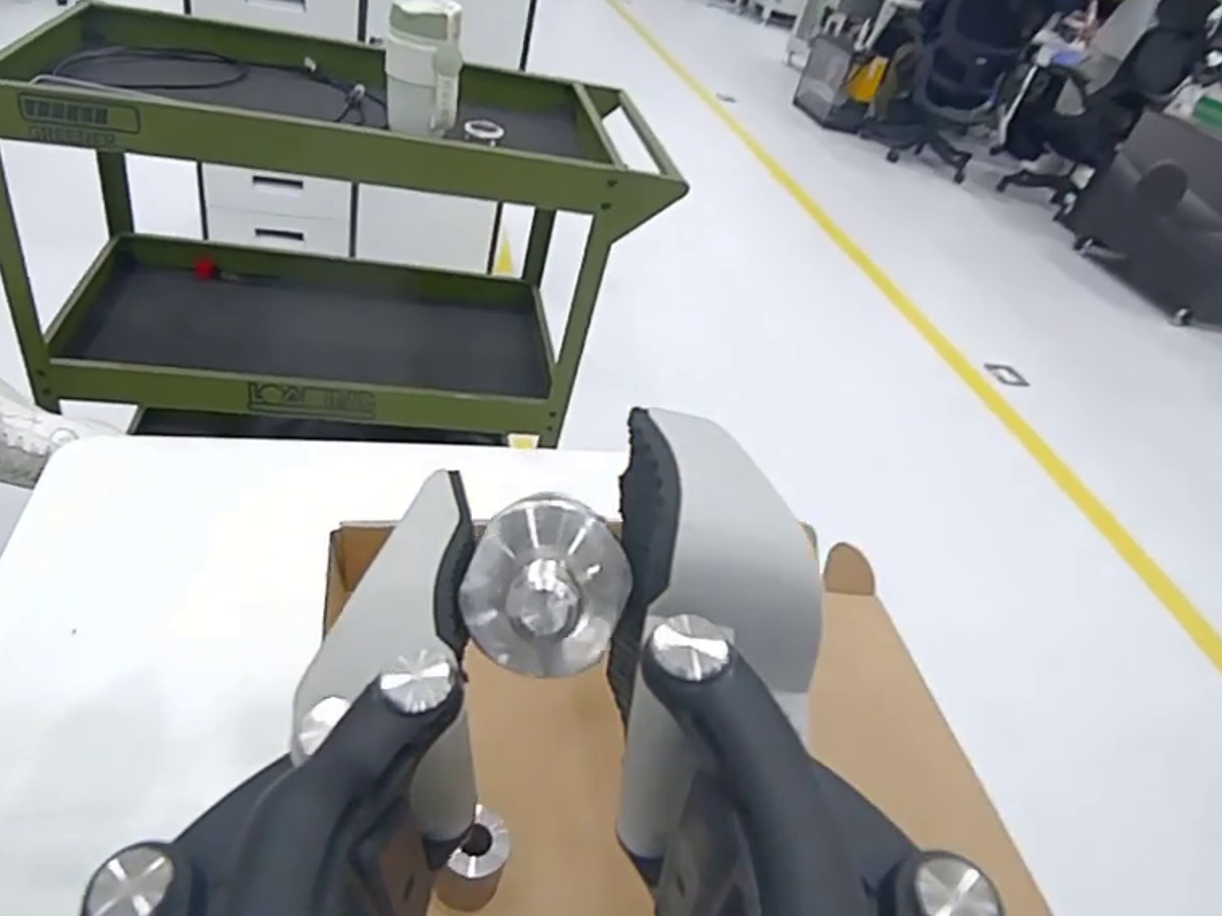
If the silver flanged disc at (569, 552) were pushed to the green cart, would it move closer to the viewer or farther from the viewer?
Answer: Farther.
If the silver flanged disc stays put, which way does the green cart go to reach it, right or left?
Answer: Right.
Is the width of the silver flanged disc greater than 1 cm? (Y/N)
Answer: Y.
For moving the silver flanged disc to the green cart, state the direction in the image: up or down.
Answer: Up.
